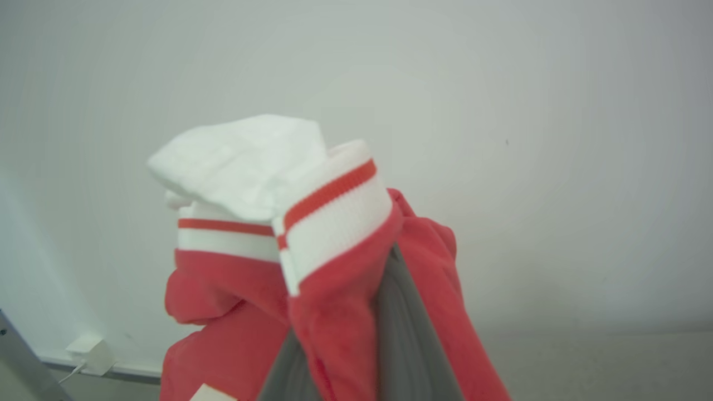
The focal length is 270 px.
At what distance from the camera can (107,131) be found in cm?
45.3

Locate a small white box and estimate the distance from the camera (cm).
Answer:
[92,353], 65.4 cm

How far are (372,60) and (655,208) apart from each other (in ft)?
1.58

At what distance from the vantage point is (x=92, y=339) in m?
0.65

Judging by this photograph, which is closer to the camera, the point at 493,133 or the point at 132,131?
the point at 493,133

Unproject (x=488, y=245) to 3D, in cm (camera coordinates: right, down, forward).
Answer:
(21.4, 5.5, 44.1)

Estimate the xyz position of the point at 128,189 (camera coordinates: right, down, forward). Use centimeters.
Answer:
(-43.3, -4.2, 48.8)

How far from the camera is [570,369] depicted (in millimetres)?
310

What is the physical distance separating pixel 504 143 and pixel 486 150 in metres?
0.03

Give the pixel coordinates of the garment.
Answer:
(334, 312)

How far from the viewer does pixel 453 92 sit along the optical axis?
0.37 m

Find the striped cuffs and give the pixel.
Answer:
(334,217)

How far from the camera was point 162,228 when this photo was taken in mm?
507

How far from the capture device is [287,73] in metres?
0.39

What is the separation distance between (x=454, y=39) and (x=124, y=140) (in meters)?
0.56

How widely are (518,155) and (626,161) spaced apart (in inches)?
6.12

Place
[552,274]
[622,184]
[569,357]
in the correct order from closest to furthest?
[569,357] → [622,184] → [552,274]

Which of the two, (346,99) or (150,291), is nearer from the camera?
(346,99)

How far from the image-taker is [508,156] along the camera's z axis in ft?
1.29

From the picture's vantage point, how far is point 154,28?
38.8 centimetres
